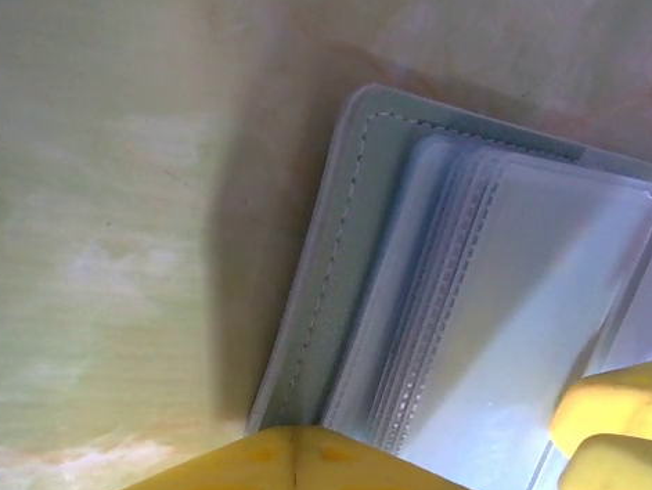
Query: What's the depth to the spot at [36, 213] (centimeters)? Roughly is fine.
Result: 6 cm
Query: how far is it the spot at [375, 409] to the spot at [533, 453]
Report lengths in centimeters. Roughly is fine.
Result: 5 cm
Query: Can you tell me which is farther away, the spot at [533, 453] or the spot at [308, 263]?
Result: the spot at [533, 453]
Query: How far away does the spot at [116, 146] sit from the point where this was shot (centimeters)? Roughly is fine.
Result: 6 cm
Query: Find the distance between the spot at [546, 457] and the spot at [36, 213]. Report lengths in centimeters. Roughly is fine.
Result: 13 cm
Query: How far away from the viewer does the spot at [375, 409] sit (centimeters)? Roughly is fine.
Result: 10 cm
Query: Give me the depth of the spot at [546, 457]. Report lengths in centimeters. Roughly is fine.
Result: 13 cm
